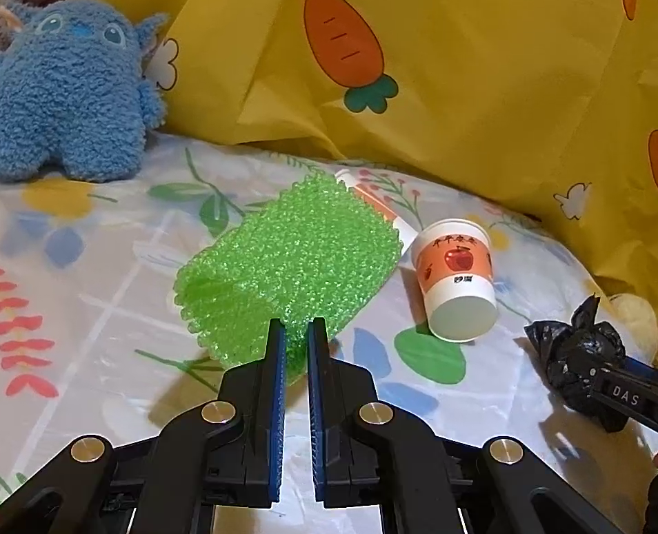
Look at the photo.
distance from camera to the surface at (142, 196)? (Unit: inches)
12.8 inches.
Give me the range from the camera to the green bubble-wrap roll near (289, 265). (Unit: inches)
5.4 inches.
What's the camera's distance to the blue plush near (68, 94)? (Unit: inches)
11.1 inches.
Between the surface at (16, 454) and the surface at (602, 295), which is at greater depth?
The surface at (602, 295).
